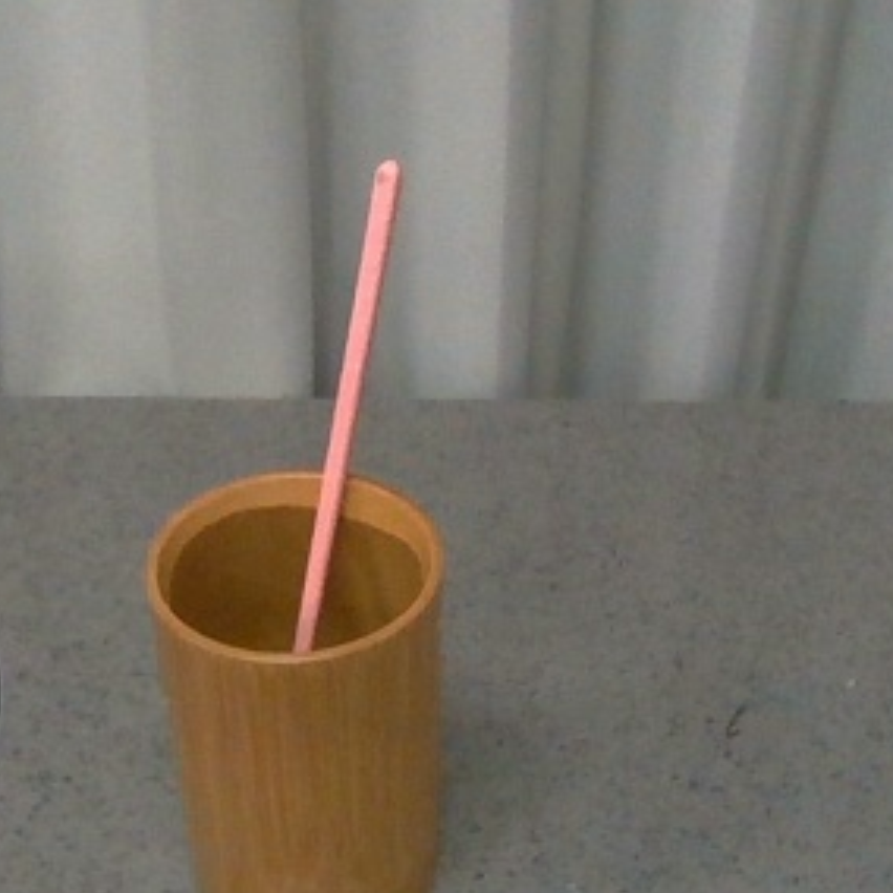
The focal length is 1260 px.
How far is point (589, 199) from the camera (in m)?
0.656
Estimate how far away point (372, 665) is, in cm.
32.4
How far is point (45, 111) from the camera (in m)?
0.600
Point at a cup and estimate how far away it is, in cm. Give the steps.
Position in the image: (303, 749)
Edges: (174, 718), (438, 718)
Apparent size = 438 - 174 = 264 px
Physical size ≈ 7.5 cm
Distance from the camera = focal length × physical size / apparent size = 1260 × 7.5 / 264 = 35.8 cm
